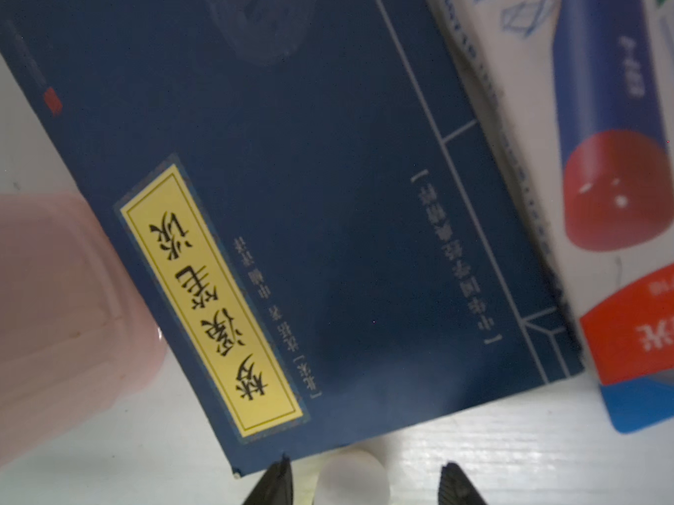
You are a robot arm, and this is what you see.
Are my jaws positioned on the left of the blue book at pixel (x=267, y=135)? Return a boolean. false
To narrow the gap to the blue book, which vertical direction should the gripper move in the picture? up
